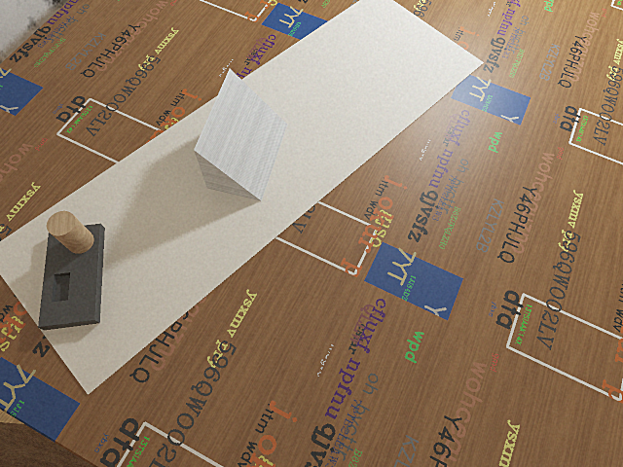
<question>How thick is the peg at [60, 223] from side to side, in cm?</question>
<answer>2.8</answer>
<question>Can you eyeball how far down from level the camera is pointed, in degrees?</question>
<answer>65</answer>
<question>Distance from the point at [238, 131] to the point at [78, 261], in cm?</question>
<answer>22.5</answer>
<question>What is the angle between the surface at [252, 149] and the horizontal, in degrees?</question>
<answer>49</answer>
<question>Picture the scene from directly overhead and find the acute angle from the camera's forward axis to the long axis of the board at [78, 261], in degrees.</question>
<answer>12</answer>
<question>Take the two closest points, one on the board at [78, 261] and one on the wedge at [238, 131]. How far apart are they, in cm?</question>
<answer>12.3</answer>
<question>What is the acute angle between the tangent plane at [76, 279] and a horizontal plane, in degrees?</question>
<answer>0</answer>
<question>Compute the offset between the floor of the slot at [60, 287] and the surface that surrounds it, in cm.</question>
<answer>0.7</answer>
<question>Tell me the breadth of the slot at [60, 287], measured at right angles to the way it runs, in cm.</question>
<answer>1.7</answer>
